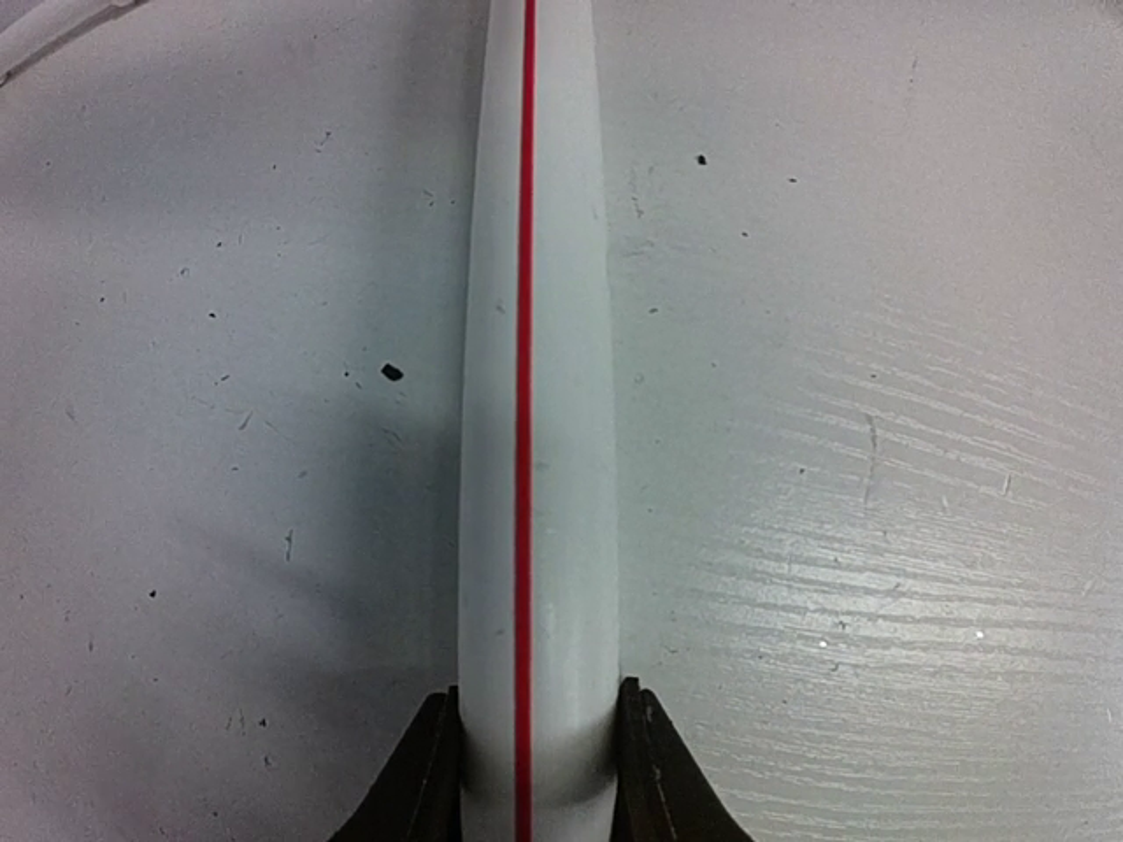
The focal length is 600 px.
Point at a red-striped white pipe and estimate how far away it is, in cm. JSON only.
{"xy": [539, 614], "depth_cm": 8.5}
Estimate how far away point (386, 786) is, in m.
0.066
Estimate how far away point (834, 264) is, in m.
0.110
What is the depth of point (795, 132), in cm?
12.0
